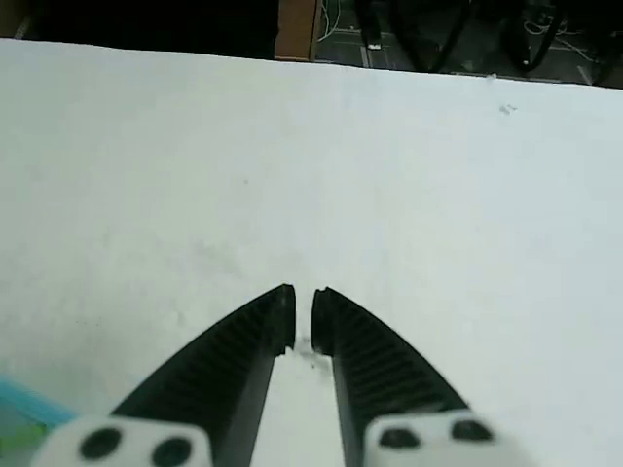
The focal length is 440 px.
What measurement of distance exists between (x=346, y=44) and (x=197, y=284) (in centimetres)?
156.9

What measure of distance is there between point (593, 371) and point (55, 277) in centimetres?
38.7

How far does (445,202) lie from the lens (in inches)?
15.23

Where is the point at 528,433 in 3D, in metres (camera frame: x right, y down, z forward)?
(0.135, 0.130, 0.288)

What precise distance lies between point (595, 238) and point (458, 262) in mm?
134

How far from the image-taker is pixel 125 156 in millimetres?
374

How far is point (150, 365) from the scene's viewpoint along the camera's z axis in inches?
11.10

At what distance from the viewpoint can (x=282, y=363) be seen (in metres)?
0.29

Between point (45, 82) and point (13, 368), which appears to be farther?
point (45, 82)

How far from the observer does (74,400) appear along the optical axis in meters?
0.27

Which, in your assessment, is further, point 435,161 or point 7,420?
point 435,161

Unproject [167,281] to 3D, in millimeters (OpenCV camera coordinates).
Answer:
(-110, 34, 315)

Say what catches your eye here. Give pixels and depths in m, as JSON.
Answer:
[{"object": "pouch", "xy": [22, 401], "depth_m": 0.259}]

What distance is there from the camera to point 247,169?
38.0cm

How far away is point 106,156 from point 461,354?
324 millimetres

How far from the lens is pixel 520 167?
42.1 centimetres

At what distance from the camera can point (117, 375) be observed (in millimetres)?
277

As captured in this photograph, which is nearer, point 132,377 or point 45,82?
point 132,377
